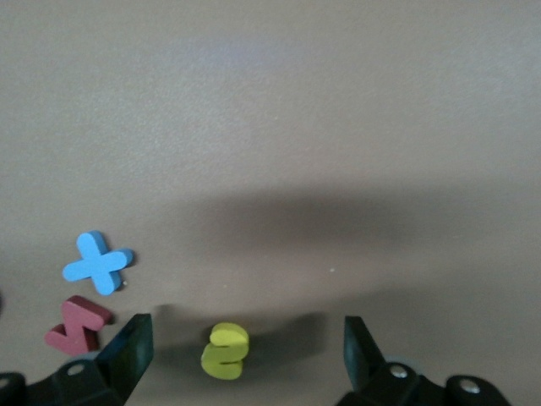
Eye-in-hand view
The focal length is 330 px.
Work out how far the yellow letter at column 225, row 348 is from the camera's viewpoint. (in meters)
approx. 0.152 m
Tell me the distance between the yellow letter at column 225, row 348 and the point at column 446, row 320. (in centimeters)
approx. 10.9 cm
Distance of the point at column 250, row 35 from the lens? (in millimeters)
approx. 147 mm
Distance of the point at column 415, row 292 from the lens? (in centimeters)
approx. 15.9 cm
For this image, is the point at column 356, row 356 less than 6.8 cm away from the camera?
no
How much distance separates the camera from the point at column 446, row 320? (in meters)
approx. 0.161 m
